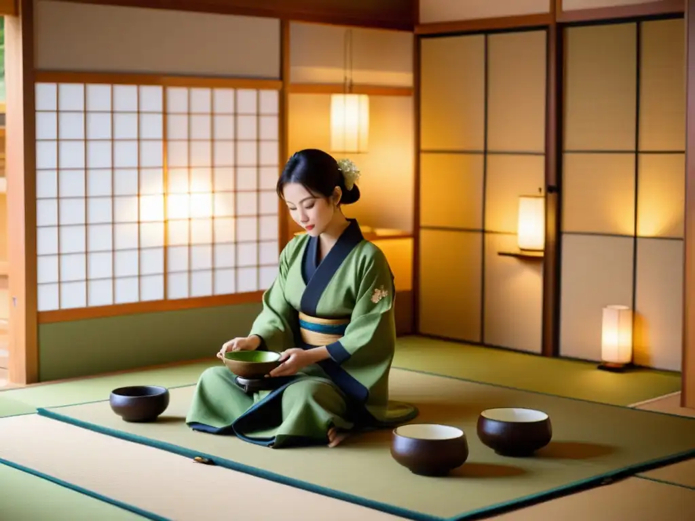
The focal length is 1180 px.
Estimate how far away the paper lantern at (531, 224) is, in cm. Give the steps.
Edges: (531, 194), (530, 251)
Physical size ~ 34.6 cm
Size in the image = sqrt((531 - 530)**2 + (251 - 194)**2) = 57 px
Distance from the camera = focal length * physical size / size in the image = 1180 * 34.6 / 57 = 716.3 cm
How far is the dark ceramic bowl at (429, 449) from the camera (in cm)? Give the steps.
Edges: (390, 449), (468, 449)
Physical size ~ 28.5 cm
Size in the image = 468 - 390 = 78 px
Distance from the camera = focal length * physical size / size in the image = 1180 * 28.5 / 78 = 431.2 cm
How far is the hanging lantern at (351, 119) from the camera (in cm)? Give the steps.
Edges: (349, 93), (349, 153)
Physical size ~ 38.5 cm
Size in the image = 153 - 93 = 60 px
Distance from the camera = focal length * physical size / size in the image = 1180 * 38.5 / 60 = 757.2 cm
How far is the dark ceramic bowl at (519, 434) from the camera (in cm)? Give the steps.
Edges: (476, 432), (552, 432)
Physical size ~ 29.6 cm
Size in the image = 552 - 476 = 76 px
Distance from the camera = focal length * physical size / size in the image = 1180 * 29.6 / 76 = 459.6 cm
